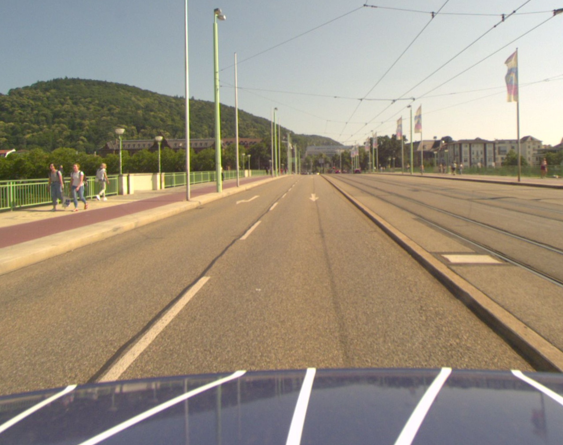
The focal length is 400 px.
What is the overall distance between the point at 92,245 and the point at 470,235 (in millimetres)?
8331

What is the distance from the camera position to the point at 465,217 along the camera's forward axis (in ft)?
36.5

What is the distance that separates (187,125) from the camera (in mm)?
17561

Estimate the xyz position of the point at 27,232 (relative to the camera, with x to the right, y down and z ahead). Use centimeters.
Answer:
(-628, 18, 1064)

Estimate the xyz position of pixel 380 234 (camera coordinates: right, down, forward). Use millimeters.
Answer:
(2336, 260, 9270)

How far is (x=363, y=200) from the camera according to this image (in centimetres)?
1670

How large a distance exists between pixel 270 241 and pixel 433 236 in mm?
3582

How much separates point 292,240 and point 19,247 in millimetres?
5582

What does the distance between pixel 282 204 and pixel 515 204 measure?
9313mm

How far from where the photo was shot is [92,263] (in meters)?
7.96

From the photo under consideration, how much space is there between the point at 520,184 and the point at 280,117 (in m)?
45.9

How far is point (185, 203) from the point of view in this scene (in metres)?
18.0

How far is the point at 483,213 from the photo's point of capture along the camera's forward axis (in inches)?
466

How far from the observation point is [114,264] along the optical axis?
779 cm

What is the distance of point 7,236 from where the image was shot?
10.1 metres

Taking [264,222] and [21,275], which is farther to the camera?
[264,222]

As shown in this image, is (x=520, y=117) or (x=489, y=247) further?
(x=520, y=117)

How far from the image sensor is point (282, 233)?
10142 millimetres

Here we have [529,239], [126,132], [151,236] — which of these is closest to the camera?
[529,239]

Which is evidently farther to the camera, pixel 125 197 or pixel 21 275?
pixel 125 197

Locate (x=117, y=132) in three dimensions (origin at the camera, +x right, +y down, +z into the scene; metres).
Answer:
(-8.47, -4.79, 21.12)

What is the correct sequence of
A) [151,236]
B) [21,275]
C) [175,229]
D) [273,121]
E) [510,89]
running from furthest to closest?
1. [273,121]
2. [510,89]
3. [175,229]
4. [151,236]
5. [21,275]

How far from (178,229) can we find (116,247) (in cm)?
251
